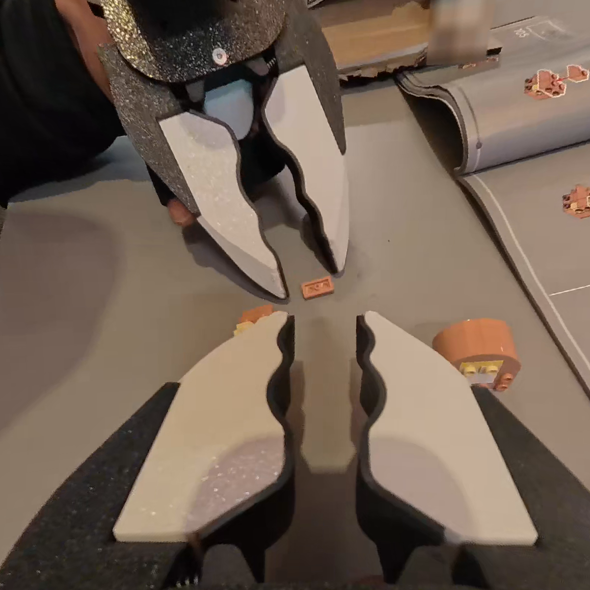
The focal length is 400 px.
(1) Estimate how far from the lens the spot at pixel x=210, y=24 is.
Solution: Looks like 18.1 cm.
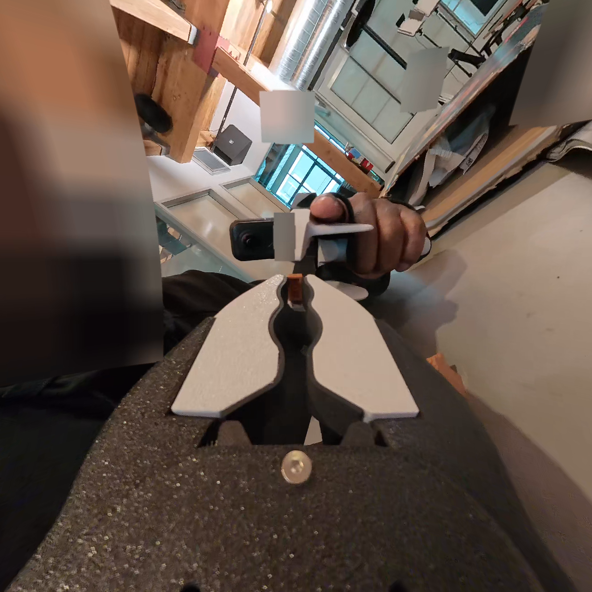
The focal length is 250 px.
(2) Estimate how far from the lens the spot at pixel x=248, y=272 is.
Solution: Looks like 289.1 cm.
